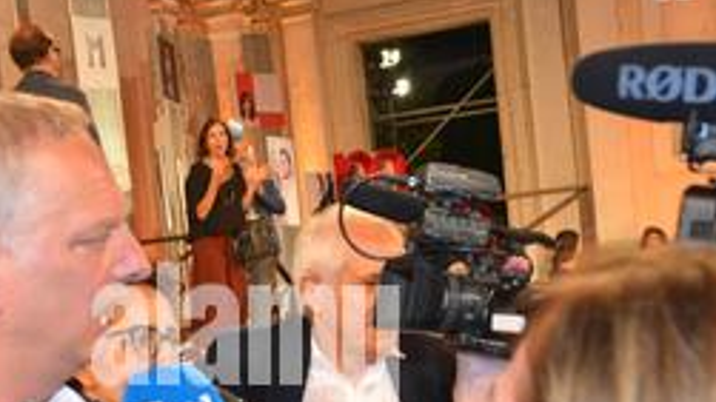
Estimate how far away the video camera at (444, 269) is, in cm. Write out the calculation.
Endpoints: (347, 241), (550, 241)
Real size ≈ 29.7 cm
Size in pixels = 550 - 347 = 203 px
Focal length ≈ 1150 px
Depth = focal length · real size / size in pixels = 1150 · 29.7 / 203 = 168.3 cm
